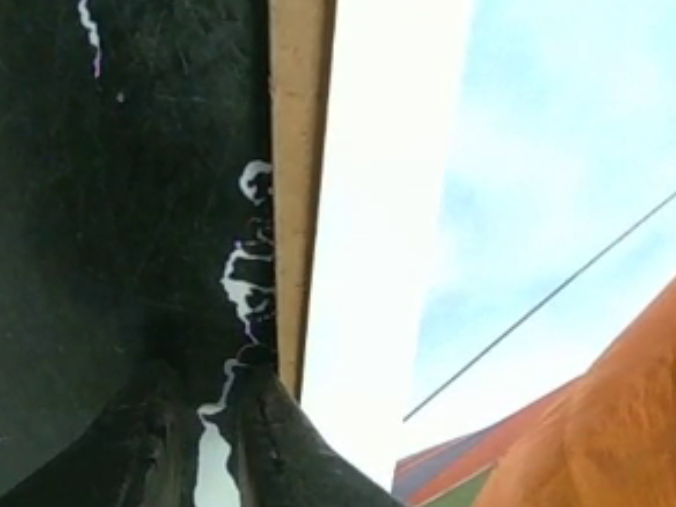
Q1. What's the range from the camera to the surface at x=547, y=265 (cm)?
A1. 14.0

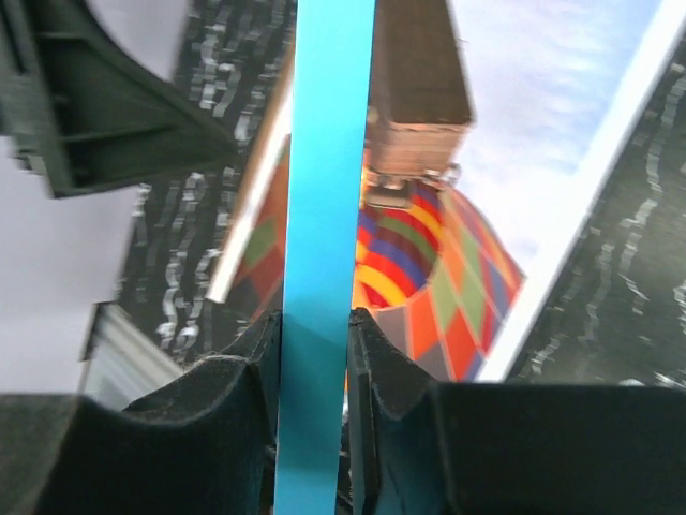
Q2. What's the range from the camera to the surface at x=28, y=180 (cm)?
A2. 50.5

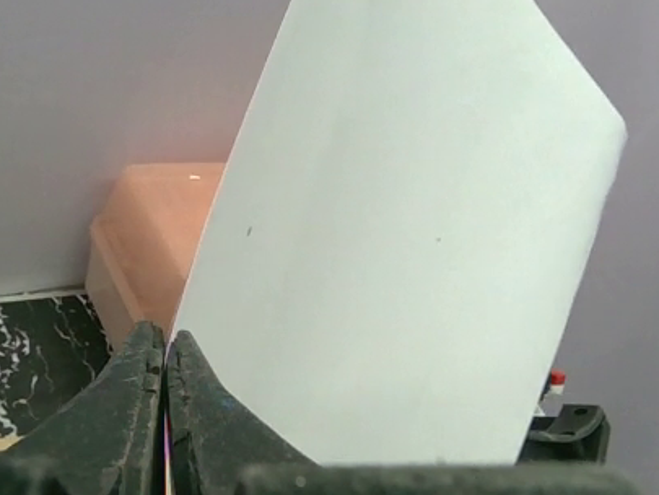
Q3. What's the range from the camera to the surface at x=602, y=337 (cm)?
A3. 88.4

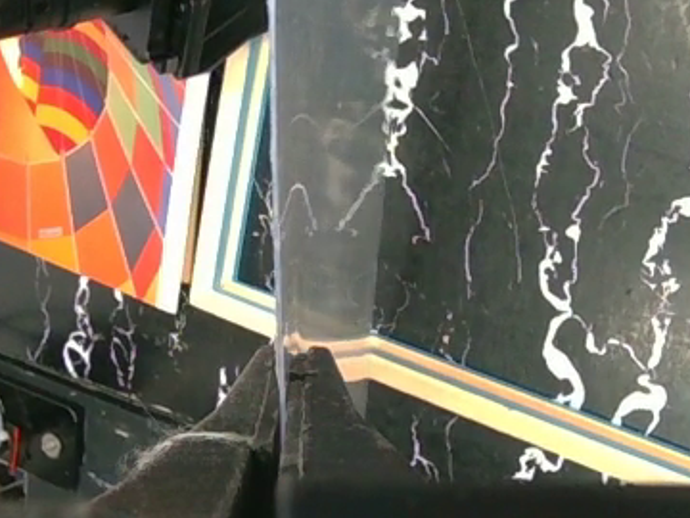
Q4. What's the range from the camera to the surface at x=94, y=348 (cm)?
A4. 60.2

